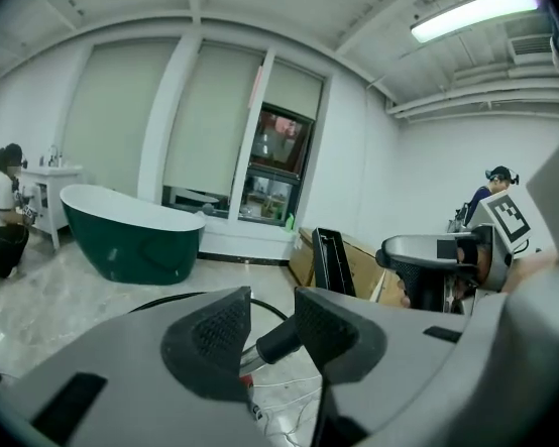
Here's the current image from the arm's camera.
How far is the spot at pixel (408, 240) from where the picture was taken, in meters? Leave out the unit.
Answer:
0.14
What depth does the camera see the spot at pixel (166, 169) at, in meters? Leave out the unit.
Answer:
1.33
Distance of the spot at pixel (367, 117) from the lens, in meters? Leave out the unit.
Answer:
1.66
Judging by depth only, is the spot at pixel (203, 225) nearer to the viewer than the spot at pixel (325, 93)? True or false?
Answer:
true
